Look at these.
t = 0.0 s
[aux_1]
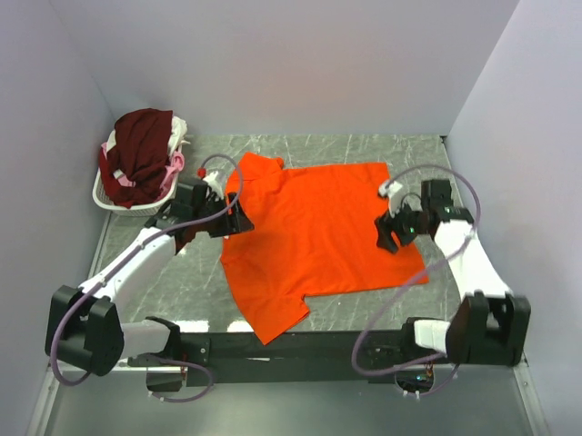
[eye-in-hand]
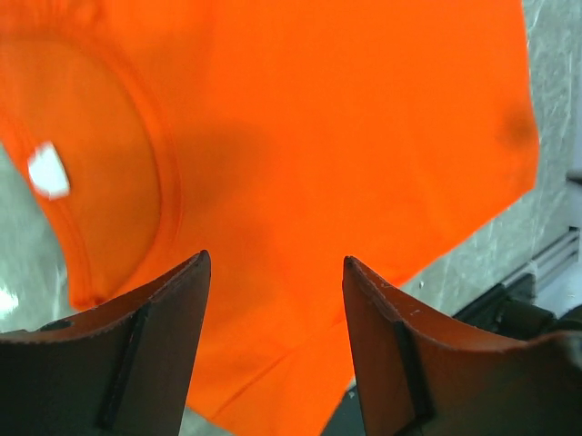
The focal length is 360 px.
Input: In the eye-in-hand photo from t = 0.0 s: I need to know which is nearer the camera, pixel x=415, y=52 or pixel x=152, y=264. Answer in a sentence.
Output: When pixel x=415, y=52 and pixel x=152, y=264 are compared by distance to the camera, the closer is pixel x=152, y=264.
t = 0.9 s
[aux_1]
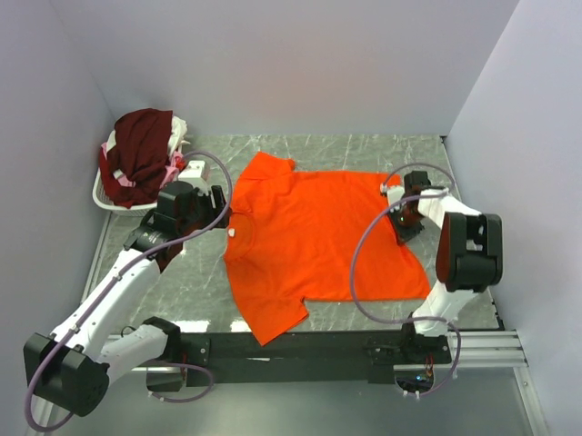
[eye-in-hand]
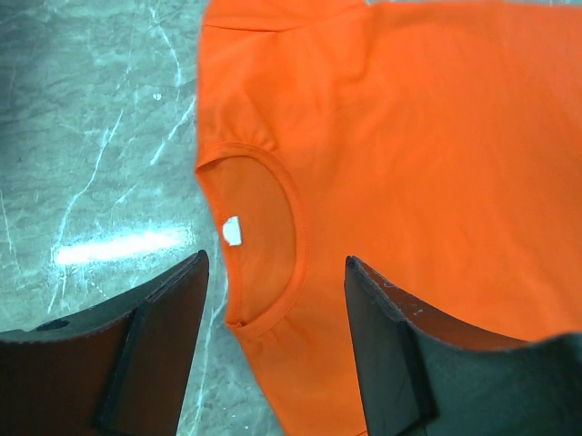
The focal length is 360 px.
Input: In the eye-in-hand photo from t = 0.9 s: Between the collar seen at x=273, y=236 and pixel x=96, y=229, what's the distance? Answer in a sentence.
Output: Between the collar seen at x=273, y=236 and pixel x=96, y=229, the distance is 15.6 centimetres.
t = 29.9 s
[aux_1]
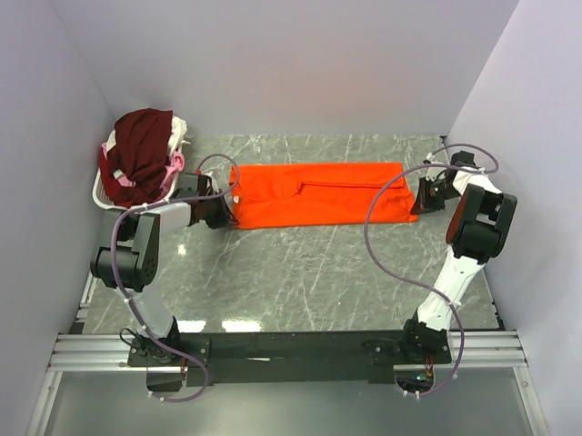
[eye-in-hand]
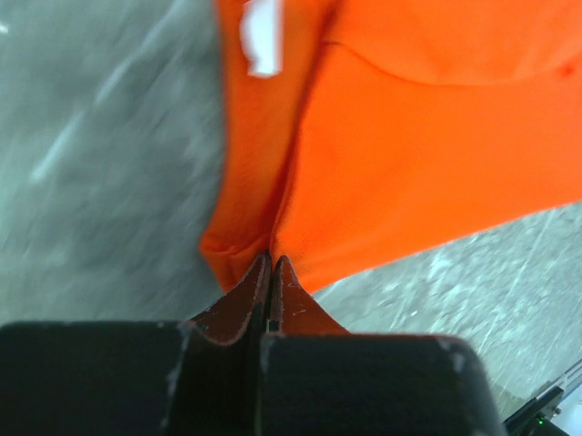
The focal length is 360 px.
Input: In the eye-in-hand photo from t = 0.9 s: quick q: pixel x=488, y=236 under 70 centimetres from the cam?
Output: Yep.
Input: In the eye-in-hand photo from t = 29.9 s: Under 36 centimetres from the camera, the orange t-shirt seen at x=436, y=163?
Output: Yep.
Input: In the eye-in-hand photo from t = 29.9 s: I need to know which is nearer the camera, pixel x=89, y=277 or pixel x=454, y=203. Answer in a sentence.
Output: For pixel x=89, y=277 versus pixel x=454, y=203, closer to the camera is pixel x=89, y=277.
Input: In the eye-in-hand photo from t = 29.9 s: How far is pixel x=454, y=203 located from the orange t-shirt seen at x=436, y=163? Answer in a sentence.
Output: The straight-line distance between pixel x=454, y=203 and the orange t-shirt seen at x=436, y=163 is 3.8 centimetres.
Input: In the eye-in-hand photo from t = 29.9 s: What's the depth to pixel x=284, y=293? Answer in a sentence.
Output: Pixel x=284, y=293 is at a depth of 10.0 centimetres.
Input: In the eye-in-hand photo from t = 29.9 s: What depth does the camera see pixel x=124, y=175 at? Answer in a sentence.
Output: The z-distance from the camera to pixel x=124, y=175 is 11.7 centimetres.
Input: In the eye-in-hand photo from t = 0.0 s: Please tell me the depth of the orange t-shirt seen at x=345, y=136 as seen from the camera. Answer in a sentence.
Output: The depth of the orange t-shirt seen at x=345, y=136 is 32.0 centimetres.
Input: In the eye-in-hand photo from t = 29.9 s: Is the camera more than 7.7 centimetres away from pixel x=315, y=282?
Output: Yep.
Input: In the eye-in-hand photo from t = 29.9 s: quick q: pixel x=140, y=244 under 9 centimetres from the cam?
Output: Nope.
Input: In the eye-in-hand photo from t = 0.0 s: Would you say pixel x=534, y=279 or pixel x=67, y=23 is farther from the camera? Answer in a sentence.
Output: Out of pixel x=534, y=279 and pixel x=67, y=23, the one further from the camera is pixel x=534, y=279.
